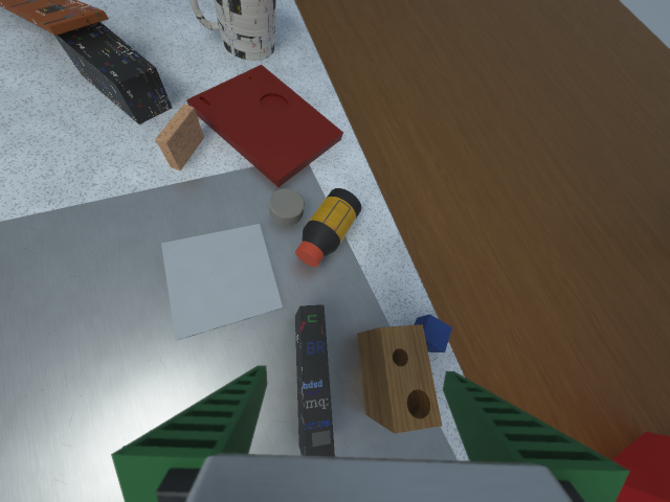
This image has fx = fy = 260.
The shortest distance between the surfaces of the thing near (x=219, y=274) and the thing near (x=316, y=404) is 1.6 cm.
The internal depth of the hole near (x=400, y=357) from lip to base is 1.8 cm.
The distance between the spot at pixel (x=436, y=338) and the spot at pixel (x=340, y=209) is 17.6 cm.
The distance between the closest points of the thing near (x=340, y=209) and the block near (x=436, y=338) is 12.7 cm.
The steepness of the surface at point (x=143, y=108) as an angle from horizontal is 90°.
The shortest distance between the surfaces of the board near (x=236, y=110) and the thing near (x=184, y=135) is 1.7 cm.
